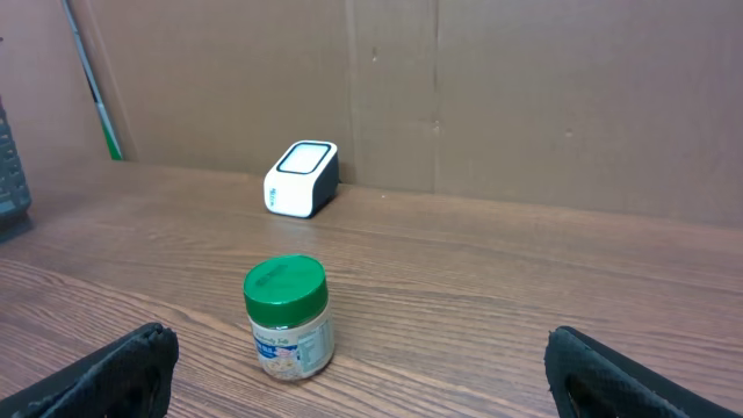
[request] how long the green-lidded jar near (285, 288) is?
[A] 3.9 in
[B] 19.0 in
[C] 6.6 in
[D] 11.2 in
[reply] [A]
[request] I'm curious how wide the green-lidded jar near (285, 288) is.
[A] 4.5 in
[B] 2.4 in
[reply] [B]
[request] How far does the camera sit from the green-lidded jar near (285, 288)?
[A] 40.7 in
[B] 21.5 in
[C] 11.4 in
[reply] [C]
